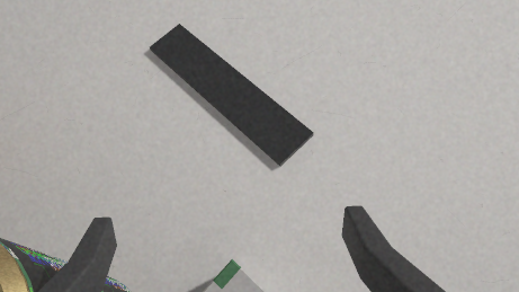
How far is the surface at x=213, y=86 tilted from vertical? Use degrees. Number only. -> 90
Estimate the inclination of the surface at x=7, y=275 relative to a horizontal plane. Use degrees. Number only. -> 45
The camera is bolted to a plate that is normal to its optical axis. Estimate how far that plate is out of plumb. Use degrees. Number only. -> 65
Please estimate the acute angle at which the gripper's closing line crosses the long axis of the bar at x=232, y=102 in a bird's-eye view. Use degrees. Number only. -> 50
